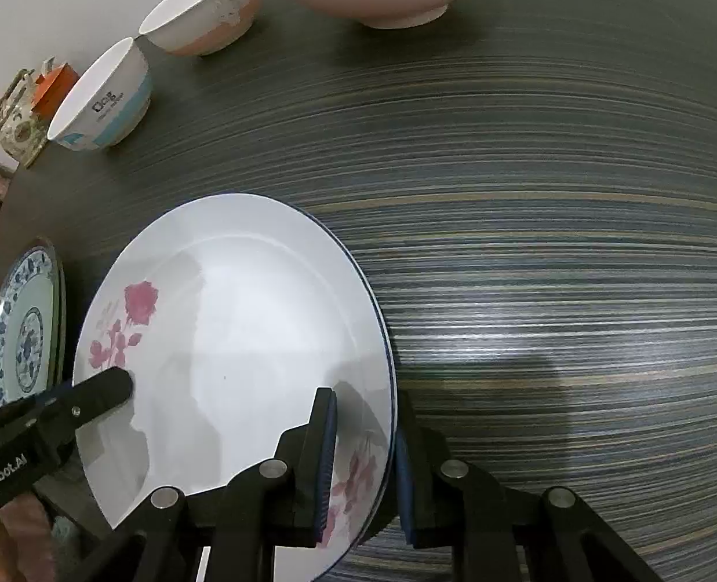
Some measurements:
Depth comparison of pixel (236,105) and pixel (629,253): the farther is pixel (236,105).
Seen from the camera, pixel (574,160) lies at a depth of 5.2 inches.
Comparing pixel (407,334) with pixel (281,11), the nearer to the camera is pixel (407,334).
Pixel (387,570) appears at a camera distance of 4.3 inches.
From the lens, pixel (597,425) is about 4.1 inches away.
